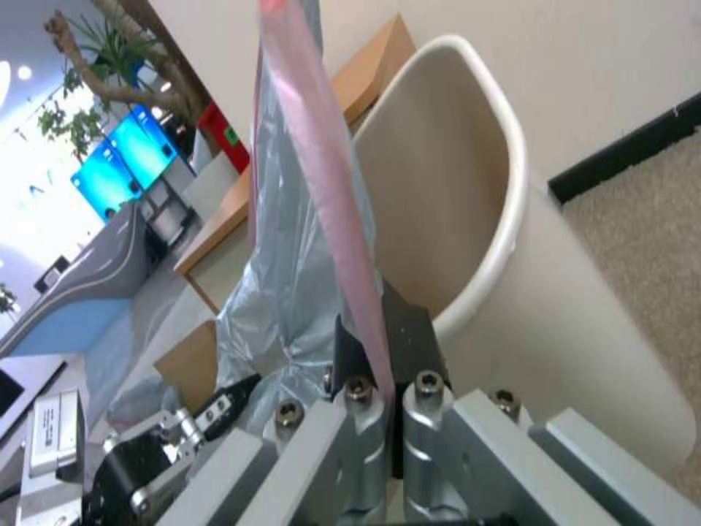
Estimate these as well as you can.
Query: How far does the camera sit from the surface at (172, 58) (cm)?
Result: 116.6 centimetres
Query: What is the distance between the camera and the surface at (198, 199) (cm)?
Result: 121.8 centimetres
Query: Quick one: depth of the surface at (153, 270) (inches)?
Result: 210.1 inches
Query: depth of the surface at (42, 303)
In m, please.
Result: 4.593 metres
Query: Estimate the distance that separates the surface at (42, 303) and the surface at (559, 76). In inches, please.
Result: 233.8 inches
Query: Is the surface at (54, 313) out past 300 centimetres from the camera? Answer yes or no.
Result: yes
